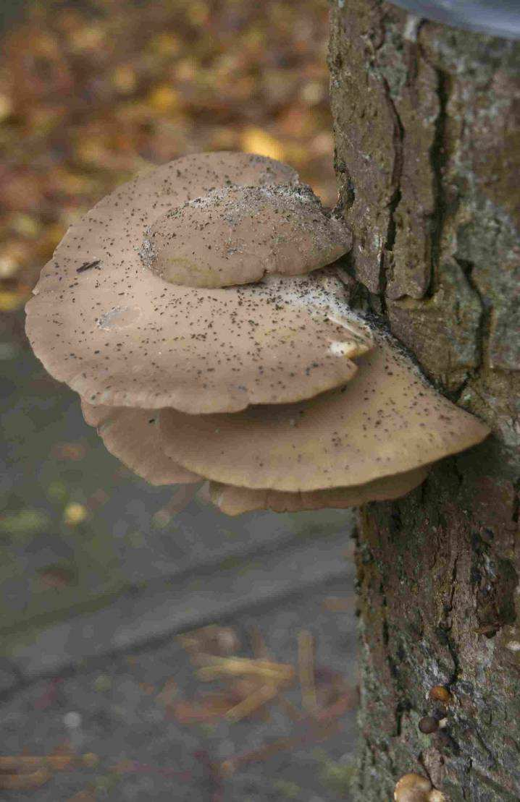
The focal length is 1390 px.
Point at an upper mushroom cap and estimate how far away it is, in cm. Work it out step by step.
Position in the image: (198, 340)
Opposite edges: (31, 340), (371, 340)
Span in the image = 371 - 31 = 340 px
Real span ≈ 10.9 cm
Distance = focal length × real span / span in the image = 1390 × 10.9 / 340 = 44.6 cm
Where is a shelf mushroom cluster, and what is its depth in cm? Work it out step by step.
Position in the image: (235, 345)
Opposite edges: (72, 226), (422, 479)
Span in the image = √((422 - 72)² + (479 - 226)²) = 432 px
Real span ≈ 14.1 cm
Distance = focal length × real span / span in the image = 1390 × 14.1 / 432 = 45.4 cm
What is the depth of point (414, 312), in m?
0.450
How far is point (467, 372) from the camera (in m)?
0.443
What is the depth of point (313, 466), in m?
0.428
